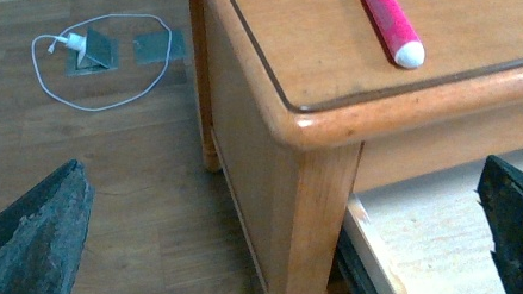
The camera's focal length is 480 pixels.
**Question:** Would pulling the pink marker at (403, 42) to the right bring it closer to the centre of the photo?
**Answer:** No

**Question:** Measured horizontally, which side edge of the photo is a longer distance from the drawer at (416, 233): right or left?
**Answer:** Left

**Question:** From the wrist camera's view, which side of the pink marker at (403, 42) faces toward the gripper: right or left?
**Answer:** Left

